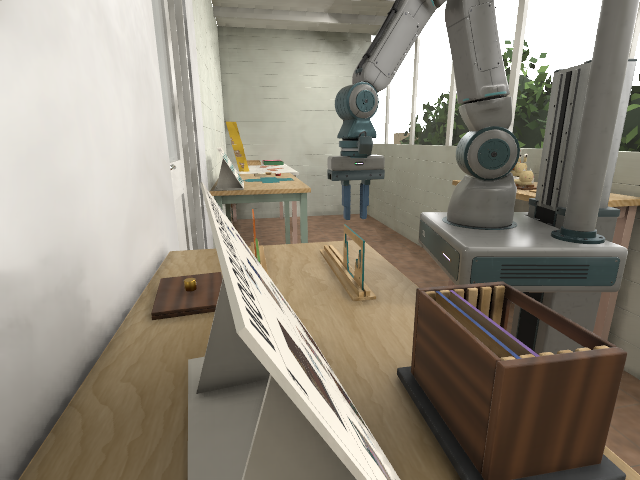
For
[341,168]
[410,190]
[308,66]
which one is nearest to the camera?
[341,168]

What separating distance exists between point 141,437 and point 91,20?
677mm

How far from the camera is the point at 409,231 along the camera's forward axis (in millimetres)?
4190

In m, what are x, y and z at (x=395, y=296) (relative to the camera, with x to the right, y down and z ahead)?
(0.158, 0.118, 0.773)

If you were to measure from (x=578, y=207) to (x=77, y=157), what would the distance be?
0.87m

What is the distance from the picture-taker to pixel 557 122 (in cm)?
83.6

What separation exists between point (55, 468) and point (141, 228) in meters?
0.58

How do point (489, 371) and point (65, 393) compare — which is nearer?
point (489, 371)

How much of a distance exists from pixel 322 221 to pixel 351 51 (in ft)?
7.73

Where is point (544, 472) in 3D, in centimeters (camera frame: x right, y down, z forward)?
(21.1, 21.8, 34.6)

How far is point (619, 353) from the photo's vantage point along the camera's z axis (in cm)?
32.4

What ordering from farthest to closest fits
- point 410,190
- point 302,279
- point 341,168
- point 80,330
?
point 410,190 > point 302,279 > point 341,168 > point 80,330

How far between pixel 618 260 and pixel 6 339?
3.001 ft

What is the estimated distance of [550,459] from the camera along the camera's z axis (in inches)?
13.50

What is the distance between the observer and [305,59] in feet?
16.27

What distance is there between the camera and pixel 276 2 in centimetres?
386.8

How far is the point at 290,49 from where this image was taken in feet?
16.05

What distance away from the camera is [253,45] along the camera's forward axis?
188.79 inches

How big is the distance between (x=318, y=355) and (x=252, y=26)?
5.20m

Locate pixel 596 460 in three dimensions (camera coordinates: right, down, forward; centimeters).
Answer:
(26.6, 21.2, 35.4)

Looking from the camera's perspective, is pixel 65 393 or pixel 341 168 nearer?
pixel 65 393

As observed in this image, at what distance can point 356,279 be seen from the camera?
2.617ft

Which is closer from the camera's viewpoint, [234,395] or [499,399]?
[499,399]
